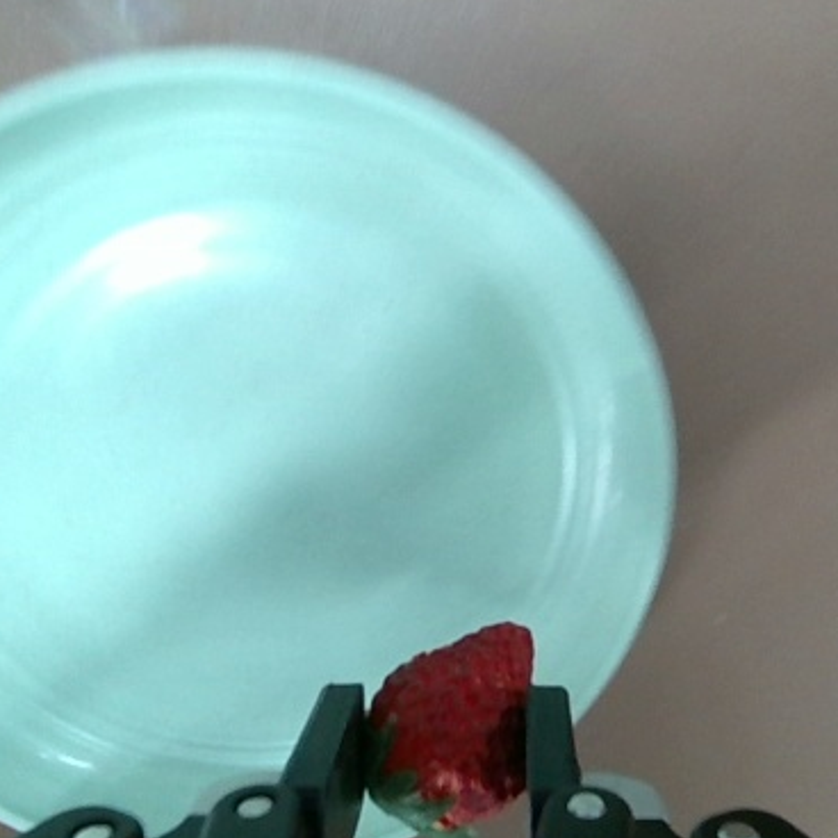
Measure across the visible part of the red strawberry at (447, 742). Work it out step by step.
Real span ≈ 3.3 cm
Edge pixels: (441, 834), (455, 641)
Span in pixels = √((455 − 441)² + (834 − 641)²) = 194 px
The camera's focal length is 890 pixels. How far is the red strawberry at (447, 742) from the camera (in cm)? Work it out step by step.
Distance = focal length × real span / span in pixels = 890 × 3.3 / 194 = 15.1 cm
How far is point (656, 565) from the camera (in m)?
0.22
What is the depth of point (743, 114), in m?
0.22
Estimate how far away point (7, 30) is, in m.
0.19
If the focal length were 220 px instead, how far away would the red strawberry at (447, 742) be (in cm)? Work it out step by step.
Distance = focal length × real span / span in pixels = 220 × 3.3 / 194 = 3.7 cm
